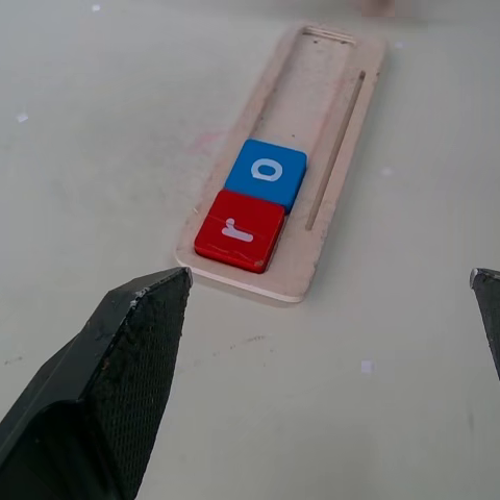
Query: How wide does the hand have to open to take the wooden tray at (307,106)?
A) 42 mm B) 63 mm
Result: B
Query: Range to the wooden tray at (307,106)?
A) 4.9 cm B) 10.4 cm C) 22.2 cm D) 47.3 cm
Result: C
